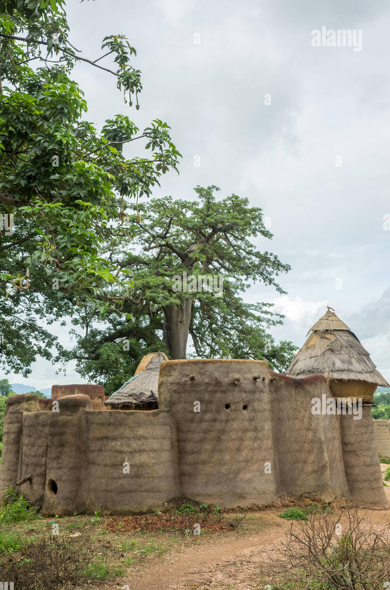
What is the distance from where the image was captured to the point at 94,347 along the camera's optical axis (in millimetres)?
21633

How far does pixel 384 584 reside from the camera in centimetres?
426

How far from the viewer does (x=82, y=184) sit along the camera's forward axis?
662 centimetres

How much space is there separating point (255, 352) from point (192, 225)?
6.38 metres

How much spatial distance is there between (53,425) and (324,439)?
5.30 m

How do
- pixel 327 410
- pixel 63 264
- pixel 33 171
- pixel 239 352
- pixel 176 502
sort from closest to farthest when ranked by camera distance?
1. pixel 63 264
2. pixel 33 171
3. pixel 176 502
4. pixel 327 410
5. pixel 239 352

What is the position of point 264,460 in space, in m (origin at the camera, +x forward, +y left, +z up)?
(8.91, -1.32, -3.14)

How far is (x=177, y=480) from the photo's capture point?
28.3 feet

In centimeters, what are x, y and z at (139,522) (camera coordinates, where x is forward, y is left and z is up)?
(768, 90, -373)

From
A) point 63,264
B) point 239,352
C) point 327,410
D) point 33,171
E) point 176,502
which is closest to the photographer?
point 63,264

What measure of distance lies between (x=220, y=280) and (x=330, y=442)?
12.1 meters

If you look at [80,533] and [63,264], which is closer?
[63,264]

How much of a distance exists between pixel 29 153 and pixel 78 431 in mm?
5089

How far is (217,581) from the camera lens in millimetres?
5097

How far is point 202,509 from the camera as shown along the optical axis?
27.0ft

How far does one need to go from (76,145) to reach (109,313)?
1488 cm

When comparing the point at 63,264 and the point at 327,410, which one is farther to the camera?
the point at 327,410

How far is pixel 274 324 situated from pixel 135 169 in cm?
1595

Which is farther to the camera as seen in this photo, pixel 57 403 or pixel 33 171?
pixel 57 403

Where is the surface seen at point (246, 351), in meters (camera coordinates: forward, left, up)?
(21.27, -2.34, -2.56)

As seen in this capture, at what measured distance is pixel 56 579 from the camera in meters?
4.81

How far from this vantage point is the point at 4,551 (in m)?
5.98

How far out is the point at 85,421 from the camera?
897 centimetres
